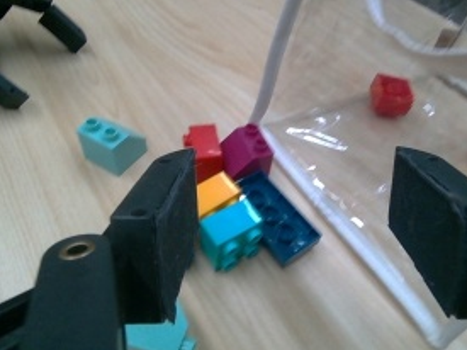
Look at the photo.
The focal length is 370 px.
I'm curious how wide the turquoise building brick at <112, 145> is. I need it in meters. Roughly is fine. Roughly 0.04 m
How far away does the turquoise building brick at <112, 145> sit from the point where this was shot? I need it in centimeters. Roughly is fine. Roughly 24 cm
